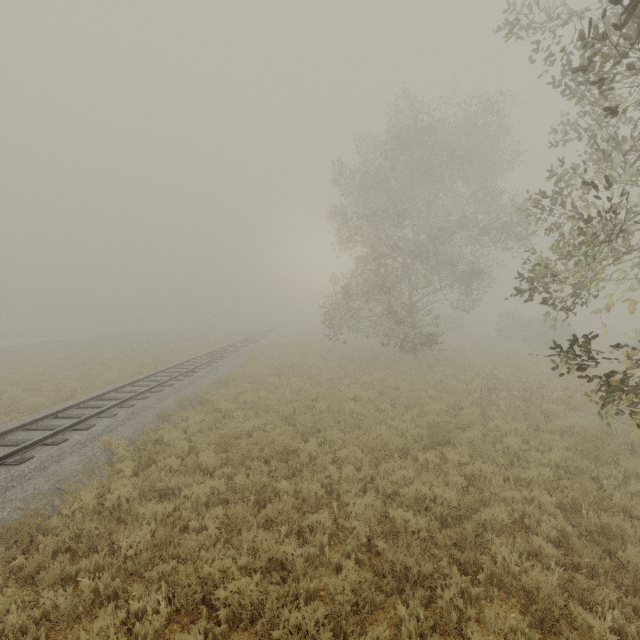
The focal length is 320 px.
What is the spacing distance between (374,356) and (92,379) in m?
18.3

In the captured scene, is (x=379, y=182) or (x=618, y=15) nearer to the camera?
(x=618, y=15)

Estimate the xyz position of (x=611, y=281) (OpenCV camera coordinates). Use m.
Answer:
(6.21, -0.82, 6.82)

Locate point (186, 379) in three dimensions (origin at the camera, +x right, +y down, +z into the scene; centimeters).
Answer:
(-696, 310, 1669)

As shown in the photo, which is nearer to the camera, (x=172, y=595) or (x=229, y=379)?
(x=172, y=595)

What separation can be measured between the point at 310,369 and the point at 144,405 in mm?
10476

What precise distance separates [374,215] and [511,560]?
1731 cm

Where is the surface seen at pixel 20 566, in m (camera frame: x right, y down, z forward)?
(-4.94, 4.06, 5.27)

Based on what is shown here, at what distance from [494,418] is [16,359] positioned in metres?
33.1

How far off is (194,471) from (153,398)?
6.48m

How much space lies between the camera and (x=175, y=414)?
12094 mm

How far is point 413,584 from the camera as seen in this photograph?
485cm

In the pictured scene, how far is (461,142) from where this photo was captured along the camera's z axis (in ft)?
69.9

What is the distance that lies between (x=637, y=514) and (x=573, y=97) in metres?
9.03

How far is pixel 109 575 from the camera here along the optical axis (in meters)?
4.92

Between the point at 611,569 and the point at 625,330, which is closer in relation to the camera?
the point at 611,569

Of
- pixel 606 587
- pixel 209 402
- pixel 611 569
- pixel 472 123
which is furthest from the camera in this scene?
pixel 472 123

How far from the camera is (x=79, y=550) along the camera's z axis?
5625 millimetres

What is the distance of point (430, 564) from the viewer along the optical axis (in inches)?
185

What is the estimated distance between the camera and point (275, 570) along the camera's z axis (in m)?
5.17

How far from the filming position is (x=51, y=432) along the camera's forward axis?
9102 millimetres

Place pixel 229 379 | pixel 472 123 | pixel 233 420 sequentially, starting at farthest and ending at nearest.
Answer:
pixel 472 123, pixel 229 379, pixel 233 420

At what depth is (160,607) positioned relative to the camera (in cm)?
432
